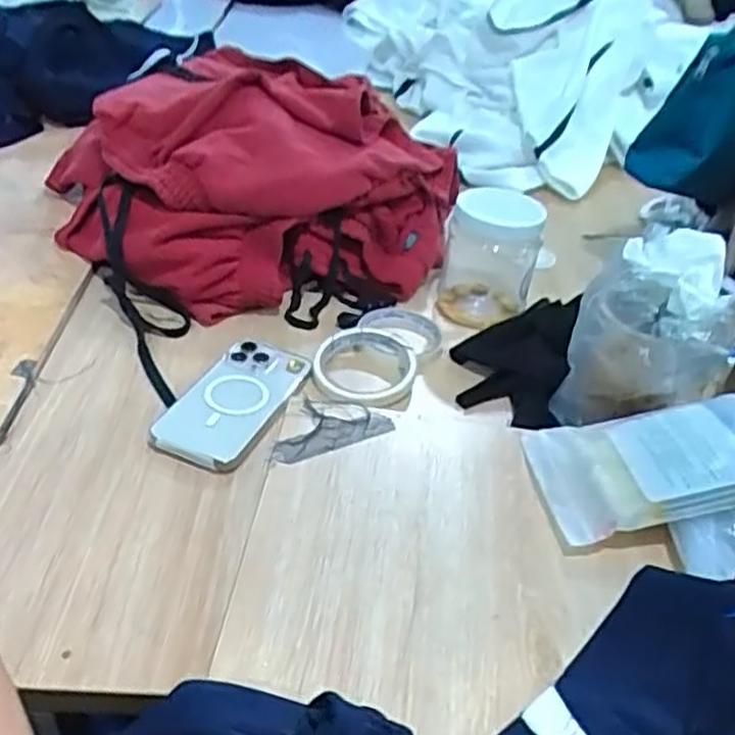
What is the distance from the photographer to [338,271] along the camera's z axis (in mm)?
809

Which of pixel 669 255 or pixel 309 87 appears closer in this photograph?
pixel 669 255

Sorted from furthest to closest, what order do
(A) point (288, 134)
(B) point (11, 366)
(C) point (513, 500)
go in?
(A) point (288, 134)
(B) point (11, 366)
(C) point (513, 500)

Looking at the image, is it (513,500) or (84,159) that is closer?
(513,500)

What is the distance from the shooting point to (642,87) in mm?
1250

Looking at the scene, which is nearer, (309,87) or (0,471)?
(0,471)

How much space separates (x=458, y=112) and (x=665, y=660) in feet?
3.261

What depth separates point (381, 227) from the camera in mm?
811

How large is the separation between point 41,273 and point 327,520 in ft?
1.483

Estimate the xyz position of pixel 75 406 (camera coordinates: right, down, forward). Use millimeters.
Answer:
(-248, 33, 645)

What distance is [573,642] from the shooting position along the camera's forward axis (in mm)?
454

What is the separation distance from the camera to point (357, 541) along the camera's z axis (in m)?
0.497

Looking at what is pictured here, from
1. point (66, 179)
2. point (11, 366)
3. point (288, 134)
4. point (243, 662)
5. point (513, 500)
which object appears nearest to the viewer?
point (243, 662)

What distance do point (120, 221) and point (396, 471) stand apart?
15.85 inches

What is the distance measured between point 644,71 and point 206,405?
40.11 inches

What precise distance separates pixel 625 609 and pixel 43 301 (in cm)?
58.3

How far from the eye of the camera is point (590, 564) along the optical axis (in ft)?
1.677

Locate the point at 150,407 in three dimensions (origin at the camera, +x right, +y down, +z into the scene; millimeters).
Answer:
(-183, 34, 643)

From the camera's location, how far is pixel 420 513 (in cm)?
52.9

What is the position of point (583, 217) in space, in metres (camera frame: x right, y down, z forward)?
(0.319, -0.221, 1.124)

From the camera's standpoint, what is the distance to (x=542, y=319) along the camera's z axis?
76.1 centimetres

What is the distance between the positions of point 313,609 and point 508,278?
0.496 m

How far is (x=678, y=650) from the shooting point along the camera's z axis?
0.406 meters
